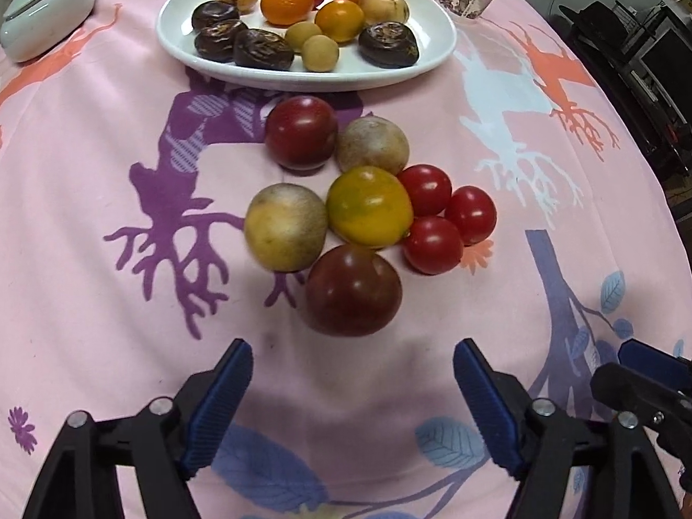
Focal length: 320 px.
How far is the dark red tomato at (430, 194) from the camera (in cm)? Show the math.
Physical span ~ 2.8 cm
Edge pixels: (417, 165), (439, 213)
Span in the image = sqrt((439 - 417)**2 + (213 - 165)**2) = 53 px
Distance from the camera = focal length * physical span / span in the image = 320 * 2.8 / 53 = 16.9 cm
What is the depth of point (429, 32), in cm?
23.8
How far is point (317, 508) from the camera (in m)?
0.118
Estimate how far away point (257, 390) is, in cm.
13.4
